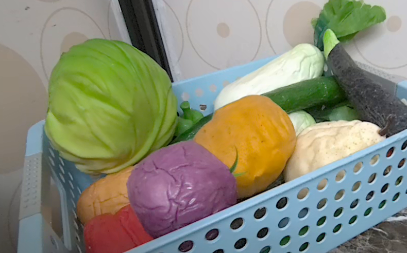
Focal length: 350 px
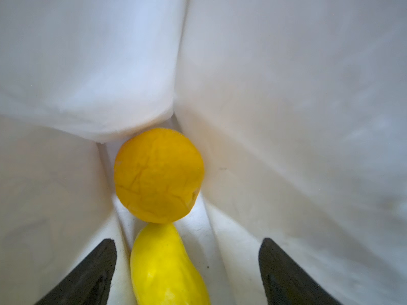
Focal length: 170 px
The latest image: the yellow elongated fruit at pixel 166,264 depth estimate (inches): 5.1
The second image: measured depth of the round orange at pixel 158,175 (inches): 4.4
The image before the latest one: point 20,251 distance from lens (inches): 7.8
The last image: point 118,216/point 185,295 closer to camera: point 185,295
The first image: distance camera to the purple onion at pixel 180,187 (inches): 7.2
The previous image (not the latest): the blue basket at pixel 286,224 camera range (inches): 8.2
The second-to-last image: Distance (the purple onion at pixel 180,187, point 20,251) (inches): 3.3
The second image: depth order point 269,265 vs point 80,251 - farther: point 80,251
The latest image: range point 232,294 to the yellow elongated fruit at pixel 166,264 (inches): 3.6
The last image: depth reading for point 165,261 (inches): 5.1
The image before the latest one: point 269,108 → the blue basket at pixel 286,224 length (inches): 3.3
